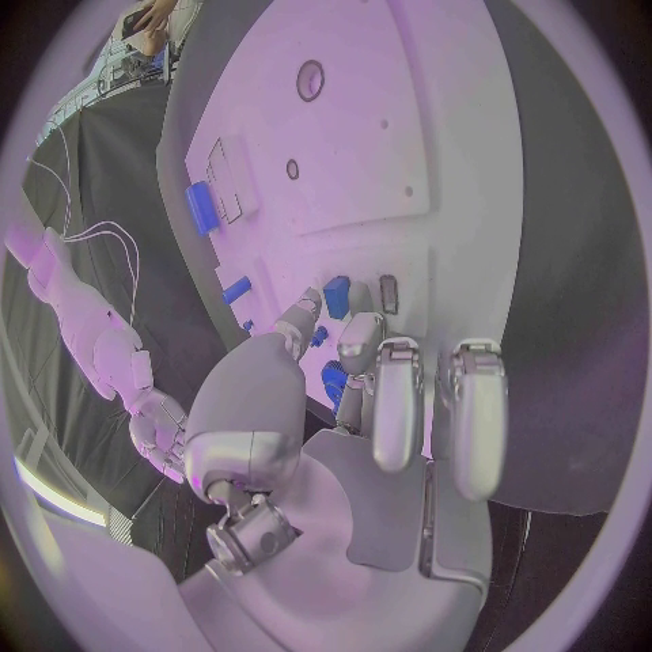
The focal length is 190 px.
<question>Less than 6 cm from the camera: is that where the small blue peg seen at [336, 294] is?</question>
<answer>No</answer>
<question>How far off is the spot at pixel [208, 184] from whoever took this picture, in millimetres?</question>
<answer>198 mm</answer>
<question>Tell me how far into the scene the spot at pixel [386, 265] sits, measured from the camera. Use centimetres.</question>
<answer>11 cm</answer>
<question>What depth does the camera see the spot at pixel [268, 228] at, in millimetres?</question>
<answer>169 mm</answer>
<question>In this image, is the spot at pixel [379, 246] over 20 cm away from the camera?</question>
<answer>No</answer>
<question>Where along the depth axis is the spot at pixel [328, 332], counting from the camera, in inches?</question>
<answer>8 in</answer>
